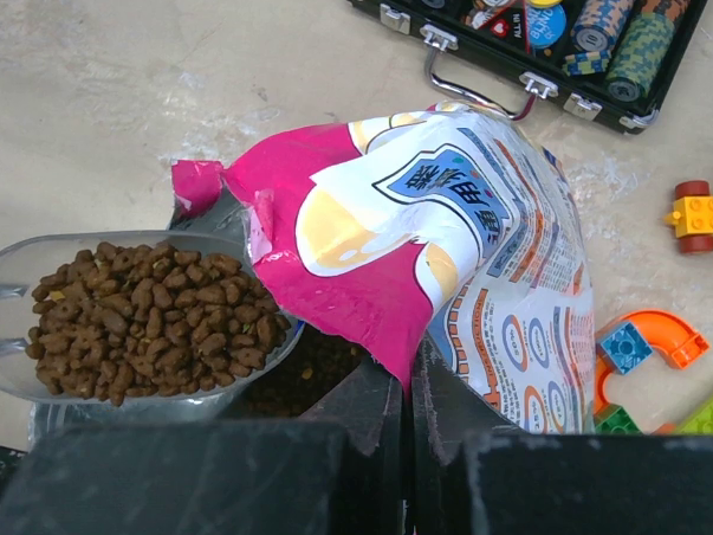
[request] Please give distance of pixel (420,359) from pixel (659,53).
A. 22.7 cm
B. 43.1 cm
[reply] B. 43.1 cm
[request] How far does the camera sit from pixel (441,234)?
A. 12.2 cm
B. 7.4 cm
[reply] A. 12.2 cm
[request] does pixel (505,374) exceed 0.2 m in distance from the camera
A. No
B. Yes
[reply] A. No
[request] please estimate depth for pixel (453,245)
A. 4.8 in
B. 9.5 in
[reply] A. 4.8 in
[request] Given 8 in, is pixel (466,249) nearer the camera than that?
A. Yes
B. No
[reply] A. Yes
